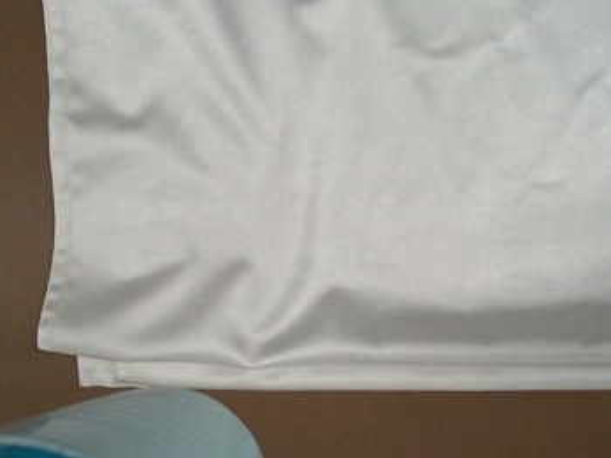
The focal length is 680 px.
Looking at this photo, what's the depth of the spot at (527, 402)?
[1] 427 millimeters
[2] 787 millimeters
[1]
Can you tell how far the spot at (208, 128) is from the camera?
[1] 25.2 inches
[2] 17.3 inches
[2]
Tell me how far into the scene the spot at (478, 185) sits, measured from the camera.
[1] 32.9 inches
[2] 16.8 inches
[2]
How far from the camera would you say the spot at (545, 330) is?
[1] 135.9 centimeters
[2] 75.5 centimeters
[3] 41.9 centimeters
[3]
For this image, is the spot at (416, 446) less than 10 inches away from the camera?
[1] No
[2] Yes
[1]
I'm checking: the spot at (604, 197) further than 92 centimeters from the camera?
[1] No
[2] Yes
[1]
